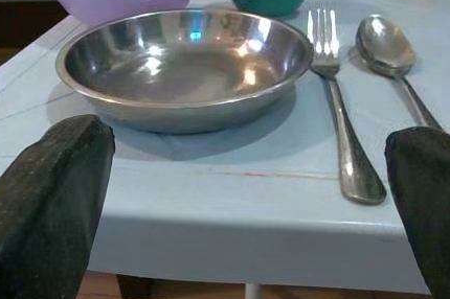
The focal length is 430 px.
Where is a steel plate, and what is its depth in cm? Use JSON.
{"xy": [185, 65], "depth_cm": 30.9}
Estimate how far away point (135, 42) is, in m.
0.32
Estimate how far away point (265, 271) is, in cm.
19.5
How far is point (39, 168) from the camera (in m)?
0.07
